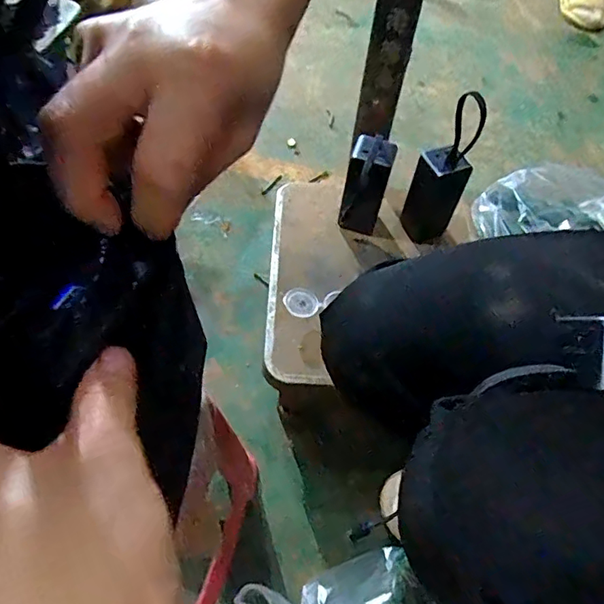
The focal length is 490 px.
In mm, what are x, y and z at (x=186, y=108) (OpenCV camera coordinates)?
(-39, -65, 166)

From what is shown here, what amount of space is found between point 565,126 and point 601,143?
87mm

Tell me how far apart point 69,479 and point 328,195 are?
689mm

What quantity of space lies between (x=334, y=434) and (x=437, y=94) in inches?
33.64

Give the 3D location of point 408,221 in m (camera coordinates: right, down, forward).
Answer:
(0.146, -0.111, 0.678)

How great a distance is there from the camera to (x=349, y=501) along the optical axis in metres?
0.621

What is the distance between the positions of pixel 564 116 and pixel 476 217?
528 mm

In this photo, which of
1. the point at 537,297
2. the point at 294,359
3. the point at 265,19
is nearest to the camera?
the point at 265,19

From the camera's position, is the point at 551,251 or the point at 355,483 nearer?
the point at 551,251

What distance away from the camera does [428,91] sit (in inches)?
44.87

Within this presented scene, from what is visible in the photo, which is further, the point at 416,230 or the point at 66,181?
the point at 416,230

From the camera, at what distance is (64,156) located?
0.539ft

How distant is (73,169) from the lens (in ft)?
0.553

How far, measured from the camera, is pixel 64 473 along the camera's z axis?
0.125m

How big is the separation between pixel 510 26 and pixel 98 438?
1.647 metres

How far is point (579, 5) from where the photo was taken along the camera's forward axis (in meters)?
1.435

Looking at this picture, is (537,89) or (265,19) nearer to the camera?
(265,19)

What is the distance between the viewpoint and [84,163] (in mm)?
169

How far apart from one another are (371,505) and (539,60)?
1202 mm

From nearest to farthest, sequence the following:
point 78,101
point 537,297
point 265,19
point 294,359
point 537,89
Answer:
1. point 78,101
2. point 265,19
3. point 537,297
4. point 294,359
5. point 537,89

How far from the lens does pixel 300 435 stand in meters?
0.657

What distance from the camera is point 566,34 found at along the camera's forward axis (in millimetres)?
1348

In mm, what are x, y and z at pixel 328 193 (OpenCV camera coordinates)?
(41, -170, 776)
